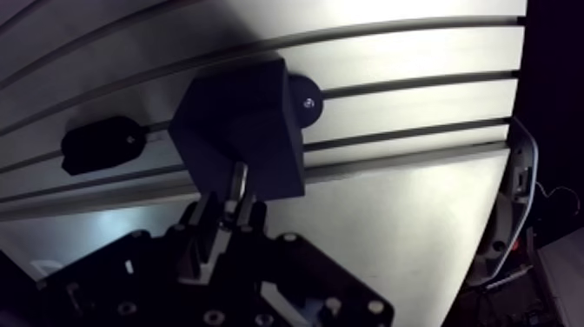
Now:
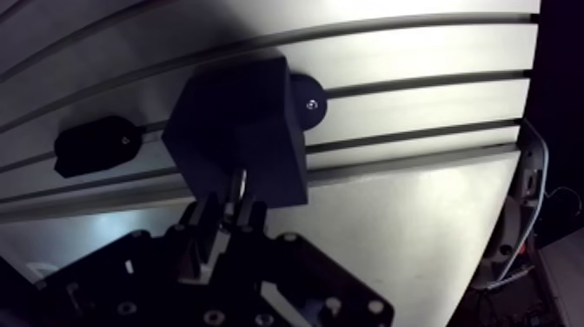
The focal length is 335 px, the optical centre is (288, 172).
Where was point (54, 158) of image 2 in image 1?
[61, 157]
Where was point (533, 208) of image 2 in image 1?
[524, 204]
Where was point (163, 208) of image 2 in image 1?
[166, 204]
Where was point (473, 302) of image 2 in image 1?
[472, 301]
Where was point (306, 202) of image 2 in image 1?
[303, 198]
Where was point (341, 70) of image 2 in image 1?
[338, 72]
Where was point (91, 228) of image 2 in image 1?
[96, 225]
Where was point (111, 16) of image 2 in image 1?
[118, 22]
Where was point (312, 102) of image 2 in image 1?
[309, 100]
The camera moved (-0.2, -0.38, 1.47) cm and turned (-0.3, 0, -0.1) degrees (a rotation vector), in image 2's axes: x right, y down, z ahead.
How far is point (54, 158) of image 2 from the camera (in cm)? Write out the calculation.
In image 1: (61, 157)
Lens distortion: too large to triangulate
Estimated depth ≈ 29.2 cm
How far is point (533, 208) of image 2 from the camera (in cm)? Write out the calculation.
In image 1: (524, 204)
Lens distortion: too large to triangulate
Estimated depth ≈ 29.0 cm
